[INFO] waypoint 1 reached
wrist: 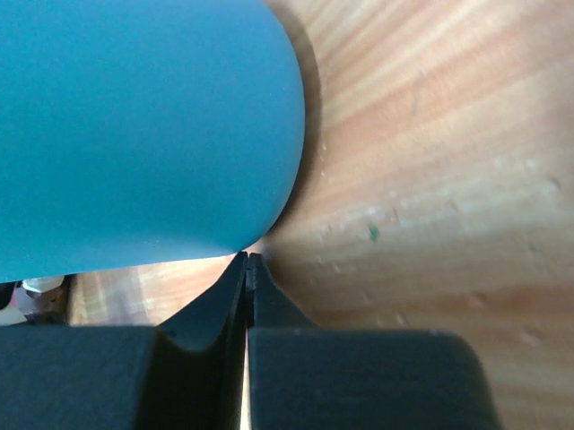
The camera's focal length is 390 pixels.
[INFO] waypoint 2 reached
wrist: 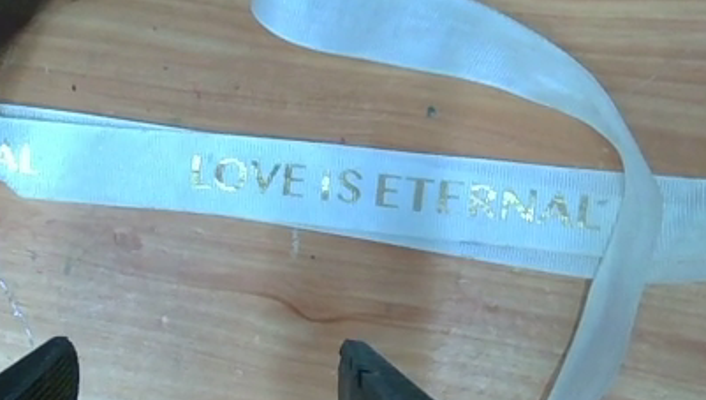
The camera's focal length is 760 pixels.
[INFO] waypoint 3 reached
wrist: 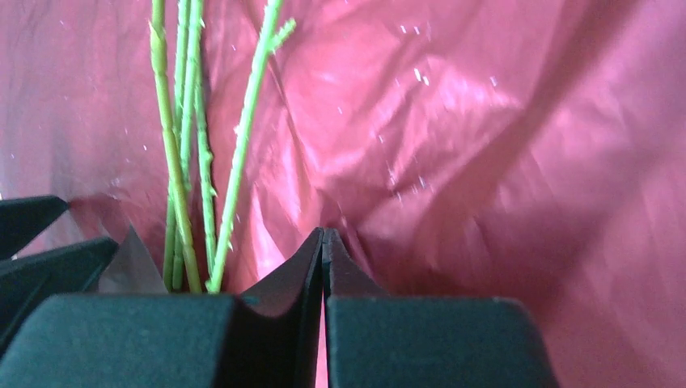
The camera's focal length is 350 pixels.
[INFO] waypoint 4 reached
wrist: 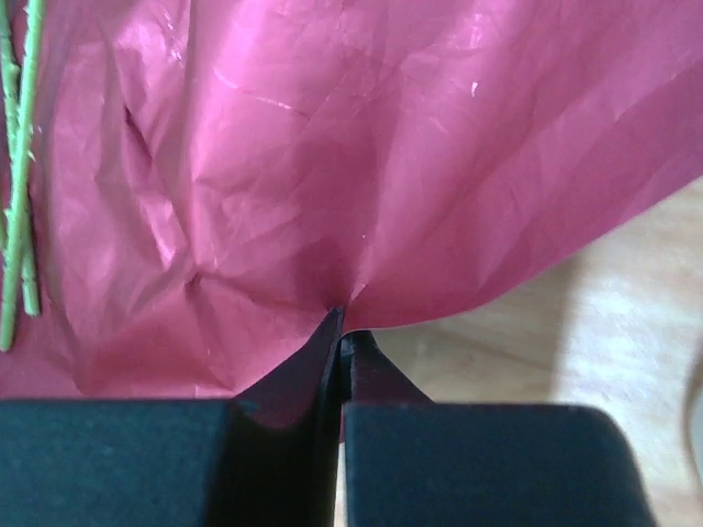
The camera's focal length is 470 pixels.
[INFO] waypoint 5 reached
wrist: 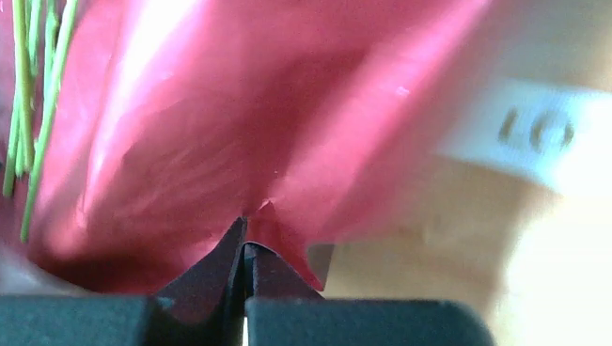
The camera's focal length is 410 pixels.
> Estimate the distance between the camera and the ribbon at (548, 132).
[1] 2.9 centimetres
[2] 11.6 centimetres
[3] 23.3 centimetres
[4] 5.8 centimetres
[2]
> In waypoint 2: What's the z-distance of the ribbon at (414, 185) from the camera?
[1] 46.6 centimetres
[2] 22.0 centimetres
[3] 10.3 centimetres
[2]
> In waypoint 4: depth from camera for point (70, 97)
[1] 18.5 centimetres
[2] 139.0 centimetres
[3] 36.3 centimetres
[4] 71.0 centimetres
[1]
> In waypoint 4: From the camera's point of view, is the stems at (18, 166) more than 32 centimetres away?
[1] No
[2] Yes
[1]
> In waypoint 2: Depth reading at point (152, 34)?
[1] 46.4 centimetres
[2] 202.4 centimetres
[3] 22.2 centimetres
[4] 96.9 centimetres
[3]
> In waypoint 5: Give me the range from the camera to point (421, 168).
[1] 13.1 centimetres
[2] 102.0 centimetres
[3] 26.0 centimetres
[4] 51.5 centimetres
[1]
